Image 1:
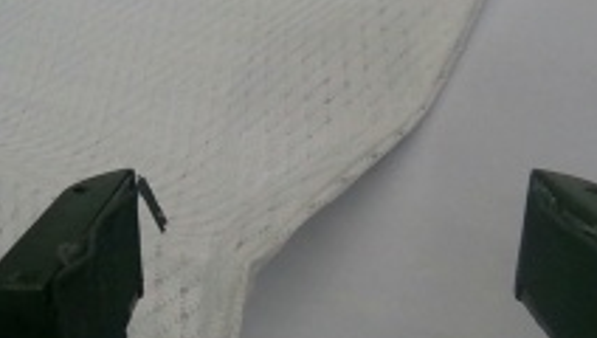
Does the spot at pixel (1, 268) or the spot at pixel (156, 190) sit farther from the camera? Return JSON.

{"answer": "spot at pixel (156, 190)"}

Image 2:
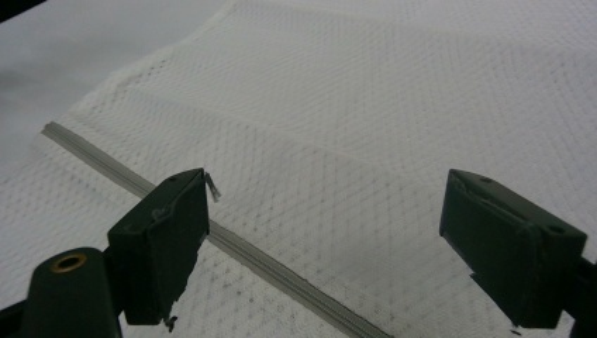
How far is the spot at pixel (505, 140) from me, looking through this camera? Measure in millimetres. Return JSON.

{"answer_mm": 182}

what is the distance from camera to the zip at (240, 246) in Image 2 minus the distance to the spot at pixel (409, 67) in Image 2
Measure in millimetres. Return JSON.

{"answer_mm": -75}

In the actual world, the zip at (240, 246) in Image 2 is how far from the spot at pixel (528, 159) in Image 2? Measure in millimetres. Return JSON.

{"answer_mm": 168}

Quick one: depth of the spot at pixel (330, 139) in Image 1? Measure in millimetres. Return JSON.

{"answer_mm": 186}

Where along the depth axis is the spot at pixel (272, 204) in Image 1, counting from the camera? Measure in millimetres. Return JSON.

{"answer_mm": 176}

